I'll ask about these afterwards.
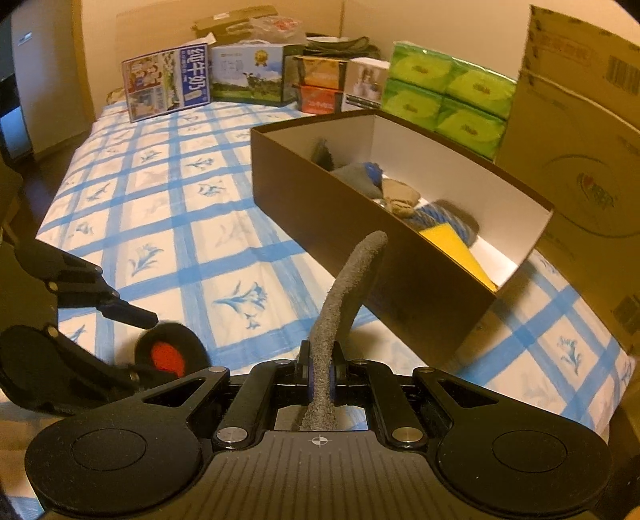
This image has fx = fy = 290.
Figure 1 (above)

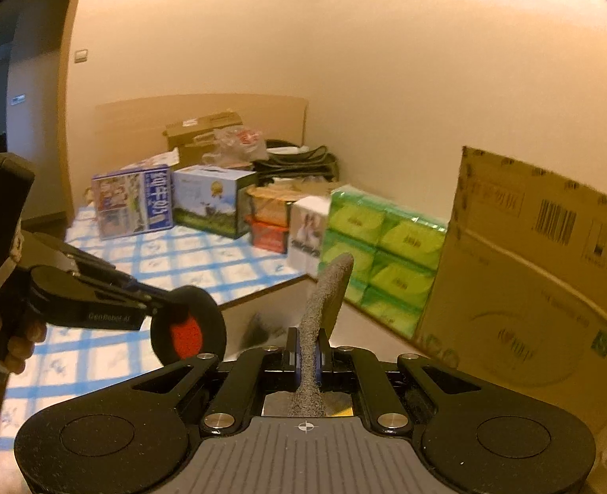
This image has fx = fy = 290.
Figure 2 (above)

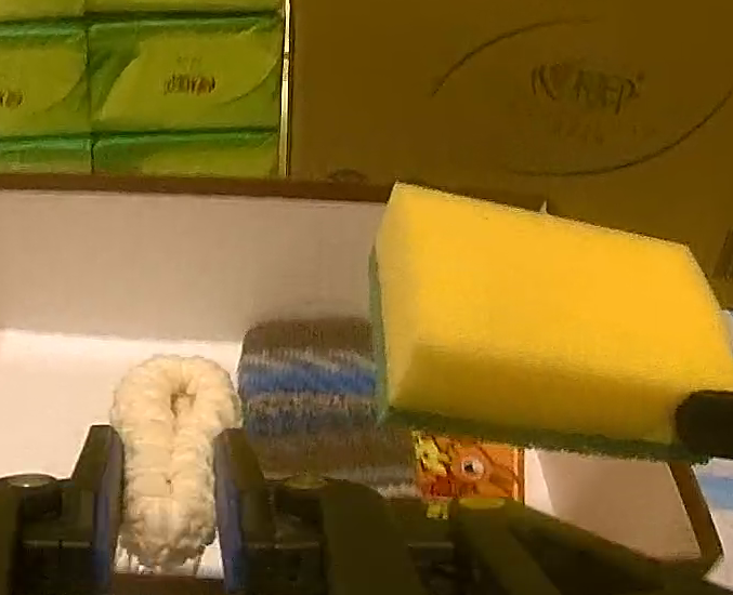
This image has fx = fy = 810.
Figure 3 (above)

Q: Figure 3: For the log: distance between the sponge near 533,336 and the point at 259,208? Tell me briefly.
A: 26.4 cm
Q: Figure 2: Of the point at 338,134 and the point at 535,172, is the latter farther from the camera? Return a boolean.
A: False
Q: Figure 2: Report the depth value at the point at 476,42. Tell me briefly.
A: I'd say 74.1 cm.
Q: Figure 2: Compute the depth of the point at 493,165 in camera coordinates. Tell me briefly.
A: 35.2 cm.
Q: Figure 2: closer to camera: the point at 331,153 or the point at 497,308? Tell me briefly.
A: The point at 497,308 is nearer the lens.
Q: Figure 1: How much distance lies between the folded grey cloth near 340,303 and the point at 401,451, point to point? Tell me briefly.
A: Estimated: 9.6 cm.
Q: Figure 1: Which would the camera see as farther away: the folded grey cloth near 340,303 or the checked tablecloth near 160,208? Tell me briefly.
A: The checked tablecloth is further away.
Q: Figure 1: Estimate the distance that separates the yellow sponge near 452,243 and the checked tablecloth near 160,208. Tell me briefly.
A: Just about 41.8 cm.
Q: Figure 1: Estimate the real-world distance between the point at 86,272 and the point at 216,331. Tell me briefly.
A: That's roughly 14.0 cm.
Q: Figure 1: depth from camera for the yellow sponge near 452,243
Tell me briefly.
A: Depth: 31.4 cm.
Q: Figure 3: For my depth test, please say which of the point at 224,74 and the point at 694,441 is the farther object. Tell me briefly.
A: The point at 224,74, by depth.
